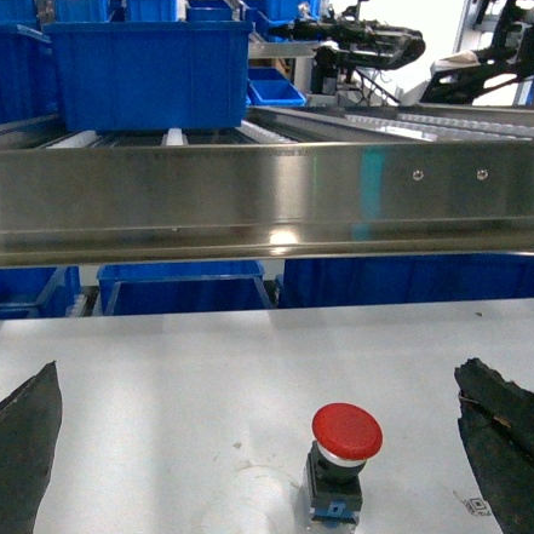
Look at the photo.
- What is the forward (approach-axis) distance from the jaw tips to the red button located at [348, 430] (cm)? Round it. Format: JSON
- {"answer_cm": 11}
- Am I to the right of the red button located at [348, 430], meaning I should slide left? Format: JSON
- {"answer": false}
